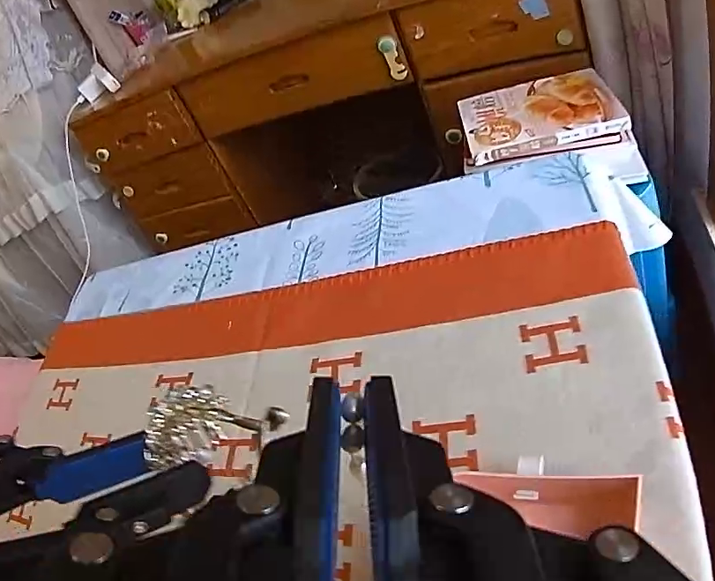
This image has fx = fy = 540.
With pixel (596, 420) as zero, what's the depth of pixel (11, 10)? [cm]
Pixel (11, 10) is 72.9 cm farther back.

Could you figure out which of pixel (57, 438) and pixel (159, 80) is farther away?
It's pixel (159, 80).

Identify whichever of pixel (299, 108) and pixel (368, 325) lies farther from the camera.
Pixel (299, 108) is farther.

Compute the depth of pixel (160, 130) in camera coordinates. [cm]
Pixel (160, 130) sits about 114.4 cm away.

how far between pixel (11, 10) and pixel (160, 130)
[cm]
It's about 58.7 cm.

